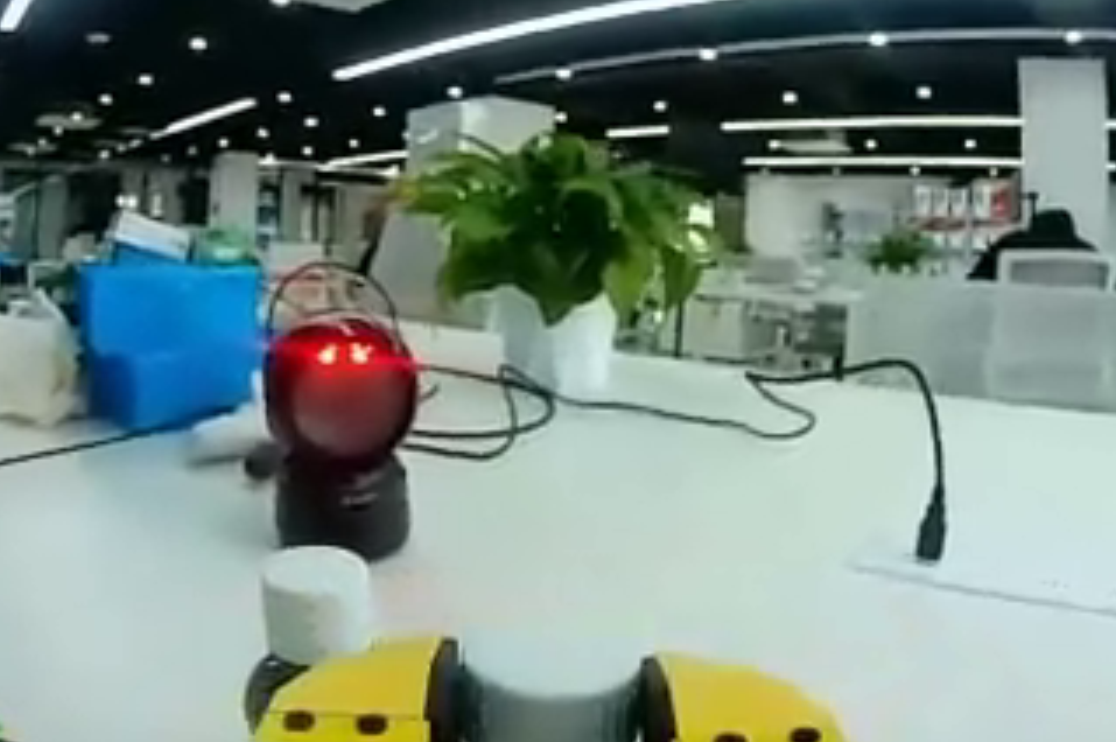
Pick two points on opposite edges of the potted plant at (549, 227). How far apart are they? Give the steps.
Real span ~ 26.5 cm
Edges: (470, 151), (634, 309)
Span in pixels = sqrt((634 - 470)**2 + (309 - 151)**2) = 228 px
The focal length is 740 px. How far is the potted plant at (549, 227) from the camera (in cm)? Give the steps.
Distance = focal length * real span / span in pixels = 740 * 26.5 / 228 = 86.0 cm
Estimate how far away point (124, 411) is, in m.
0.574
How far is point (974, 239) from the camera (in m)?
4.580
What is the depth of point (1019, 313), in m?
0.934
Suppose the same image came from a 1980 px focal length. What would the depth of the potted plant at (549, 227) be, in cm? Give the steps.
Distance = focal length * real span / span in pixels = 1980 * 26.5 / 228 = 230.1 cm
